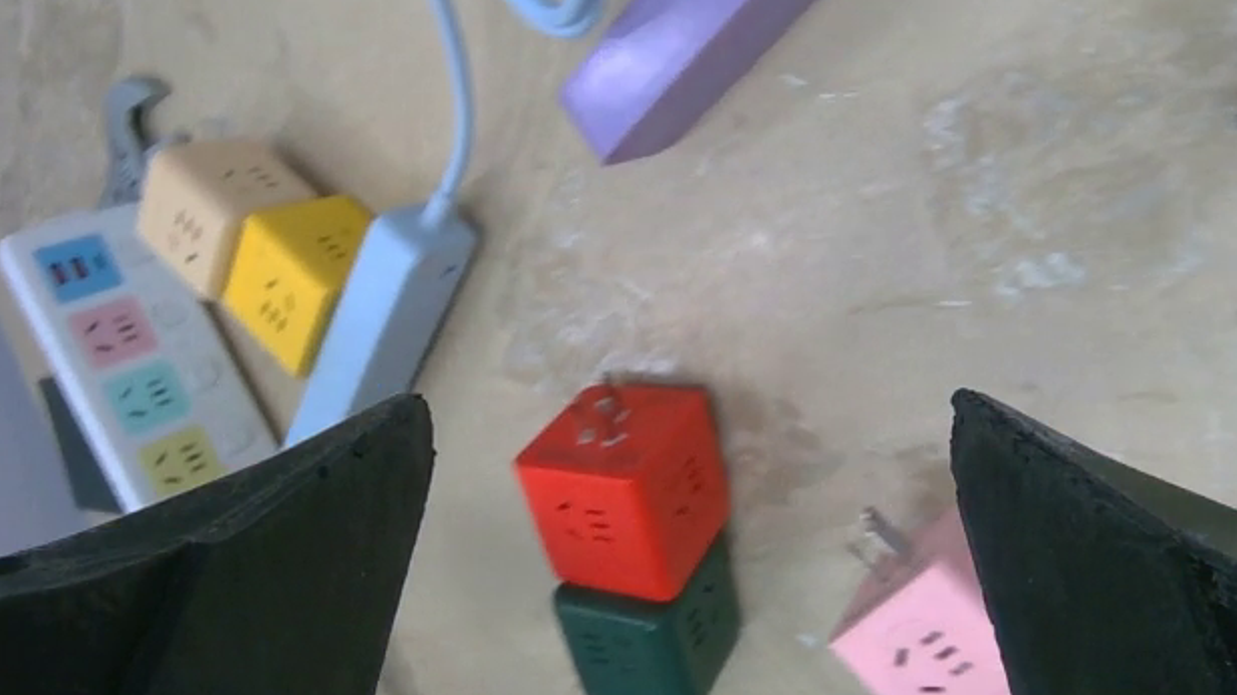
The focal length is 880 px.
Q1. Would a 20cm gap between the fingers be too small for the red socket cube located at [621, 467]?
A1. no

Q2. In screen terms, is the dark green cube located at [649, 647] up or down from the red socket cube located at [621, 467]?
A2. down

